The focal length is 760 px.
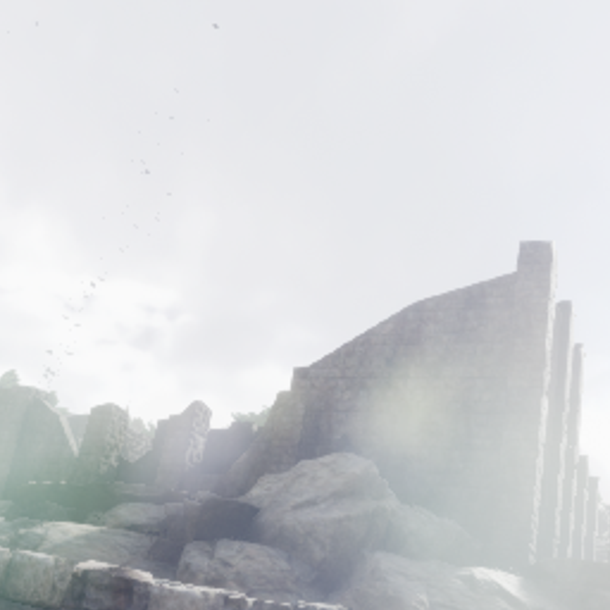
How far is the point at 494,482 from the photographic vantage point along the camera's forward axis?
2659 cm

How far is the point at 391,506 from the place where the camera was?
22.1m

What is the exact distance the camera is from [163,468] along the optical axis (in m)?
32.6

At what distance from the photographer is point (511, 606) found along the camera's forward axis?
743 inches

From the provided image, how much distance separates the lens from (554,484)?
99.2 feet

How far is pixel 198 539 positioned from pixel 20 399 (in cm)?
1912

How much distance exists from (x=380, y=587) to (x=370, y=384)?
12731 mm

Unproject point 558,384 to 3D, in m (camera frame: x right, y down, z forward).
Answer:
(10.84, 3.69, 32.08)

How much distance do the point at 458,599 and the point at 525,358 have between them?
11.6 m

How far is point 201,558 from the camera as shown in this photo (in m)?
20.5

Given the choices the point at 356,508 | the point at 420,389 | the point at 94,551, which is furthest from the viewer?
the point at 420,389

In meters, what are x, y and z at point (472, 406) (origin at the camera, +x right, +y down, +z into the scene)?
(6.37, 4.08, 28.36)

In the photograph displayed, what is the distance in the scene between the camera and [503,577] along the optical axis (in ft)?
66.7

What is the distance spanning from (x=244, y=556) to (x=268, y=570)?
0.82 metres

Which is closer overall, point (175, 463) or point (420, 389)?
point (420, 389)

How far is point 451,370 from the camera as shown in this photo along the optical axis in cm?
2940

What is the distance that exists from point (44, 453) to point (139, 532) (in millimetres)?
11391

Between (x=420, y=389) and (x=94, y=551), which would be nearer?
(x=94, y=551)

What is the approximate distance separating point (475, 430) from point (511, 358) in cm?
298

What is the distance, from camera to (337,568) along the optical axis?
20697 mm

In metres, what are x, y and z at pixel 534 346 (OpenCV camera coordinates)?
(8.54, 1.82, 28.11)

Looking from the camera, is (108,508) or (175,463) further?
(175,463)

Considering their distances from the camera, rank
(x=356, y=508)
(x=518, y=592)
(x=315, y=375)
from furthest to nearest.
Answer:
(x=315, y=375)
(x=356, y=508)
(x=518, y=592)
